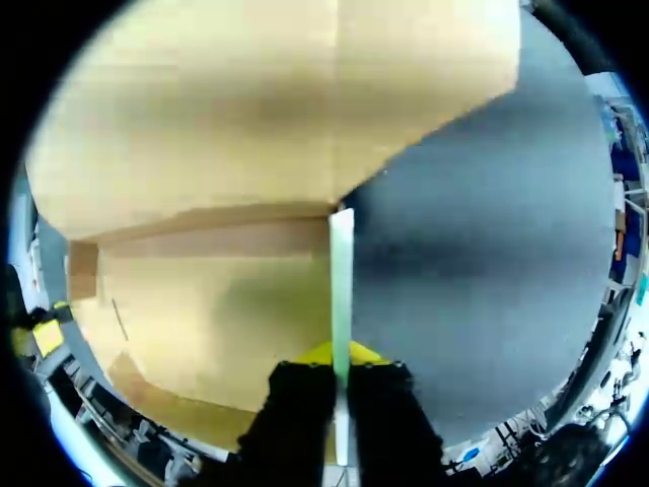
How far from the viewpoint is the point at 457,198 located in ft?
0.315

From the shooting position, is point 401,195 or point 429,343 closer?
point 401,195

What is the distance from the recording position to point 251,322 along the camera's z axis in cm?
11.9

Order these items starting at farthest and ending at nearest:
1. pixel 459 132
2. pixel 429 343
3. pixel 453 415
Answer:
pixel 453 415, pixel 429 343, pixel 459 132

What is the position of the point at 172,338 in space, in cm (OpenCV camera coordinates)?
(-12.5, 5.9, 11.6)

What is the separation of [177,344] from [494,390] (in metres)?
0.281

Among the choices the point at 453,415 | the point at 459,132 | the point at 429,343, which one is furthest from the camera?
the point at 453,415

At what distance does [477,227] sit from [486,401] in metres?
0.181

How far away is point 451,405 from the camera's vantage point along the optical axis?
13.5 centimetres

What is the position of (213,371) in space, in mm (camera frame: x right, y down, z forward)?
(-92, 81, 120)

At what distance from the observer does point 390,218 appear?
0.098 meters

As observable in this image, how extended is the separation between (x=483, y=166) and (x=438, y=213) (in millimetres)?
44

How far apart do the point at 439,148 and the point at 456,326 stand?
4.08 inches

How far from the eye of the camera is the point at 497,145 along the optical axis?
0.290 feet

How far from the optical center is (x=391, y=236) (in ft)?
0.327

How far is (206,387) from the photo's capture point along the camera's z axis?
0.396 feet

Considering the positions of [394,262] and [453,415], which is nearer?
[394,262]

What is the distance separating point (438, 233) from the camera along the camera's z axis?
0.100 meters

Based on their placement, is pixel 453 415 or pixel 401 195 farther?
pixel 453 415

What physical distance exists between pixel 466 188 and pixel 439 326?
8.1 cm

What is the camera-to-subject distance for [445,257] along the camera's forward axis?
10.3 centimetres

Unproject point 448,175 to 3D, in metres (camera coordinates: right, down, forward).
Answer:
(0.057, -0.044, 0.093)

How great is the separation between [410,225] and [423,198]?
0.016 metres
